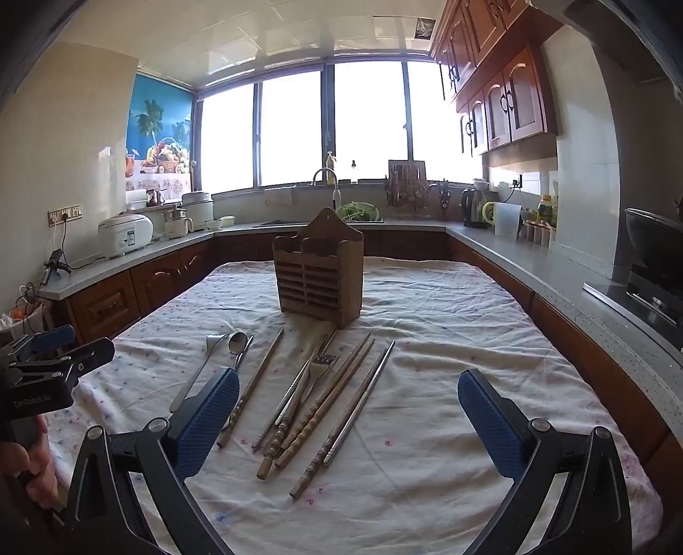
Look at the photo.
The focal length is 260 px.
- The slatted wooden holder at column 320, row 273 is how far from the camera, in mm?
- roughly 411 mm
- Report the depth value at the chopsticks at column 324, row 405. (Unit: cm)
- roughly 25.4 cm
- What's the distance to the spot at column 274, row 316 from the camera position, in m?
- roughly 0.464 m
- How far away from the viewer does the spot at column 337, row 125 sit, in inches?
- roughly 74.1 in
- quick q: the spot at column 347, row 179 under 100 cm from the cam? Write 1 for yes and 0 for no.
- 0
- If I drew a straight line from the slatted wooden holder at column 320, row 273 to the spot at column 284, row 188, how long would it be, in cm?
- roughly 175.6 cm
